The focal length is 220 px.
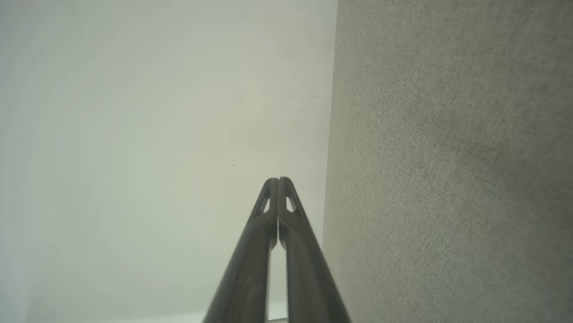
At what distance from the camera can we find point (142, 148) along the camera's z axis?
0.396 metres

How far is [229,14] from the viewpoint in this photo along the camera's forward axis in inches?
13.85

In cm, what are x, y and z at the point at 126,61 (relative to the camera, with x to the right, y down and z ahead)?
(-25.8, -18.8, 34.6)

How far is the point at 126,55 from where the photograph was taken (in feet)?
1.126

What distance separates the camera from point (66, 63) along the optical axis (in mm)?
336

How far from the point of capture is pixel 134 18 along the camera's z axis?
33.0 centimetres

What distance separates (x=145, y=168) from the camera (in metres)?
0.413

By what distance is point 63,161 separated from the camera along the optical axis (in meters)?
0.385

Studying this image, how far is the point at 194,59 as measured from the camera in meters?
0.360

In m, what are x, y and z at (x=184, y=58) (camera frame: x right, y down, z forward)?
(-0.166, -0.197, 0.356)

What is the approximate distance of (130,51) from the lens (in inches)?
13.46

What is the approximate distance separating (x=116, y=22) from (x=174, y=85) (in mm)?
121

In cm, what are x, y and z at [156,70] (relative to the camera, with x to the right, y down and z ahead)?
(-21.2, -17.6, 35.3)

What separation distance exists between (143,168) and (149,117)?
101 mm

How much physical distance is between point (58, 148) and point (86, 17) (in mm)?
225

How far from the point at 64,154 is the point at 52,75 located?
0.434 feet
